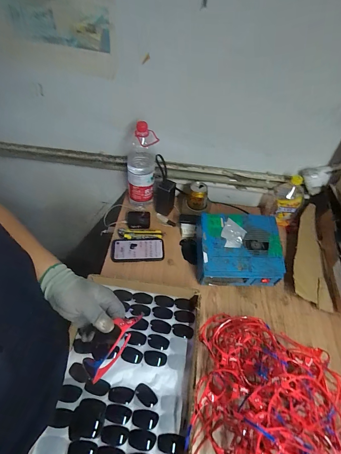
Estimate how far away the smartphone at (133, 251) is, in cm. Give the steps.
Edges: (110, 251), (164, 249)
Real span across the view ~ 17.1 cm
Apparent span = sqrt((164 - 110)**2 + (251 - 249)**2) = 54 px
Focal length ~ 260 px
Depth = focal length * real span / apparent span = 260 * 17.1 / 54 = 82.3 cm
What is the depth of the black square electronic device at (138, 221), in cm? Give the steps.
Edges: (126, 220), (150, 220)
Real span across the view ~ 8.4 cm
Apparent span = 150 - 126 = 24 px
Depth = focal length * real span / apparent span = 260 * 8.4 / 24 = 91.0 cm
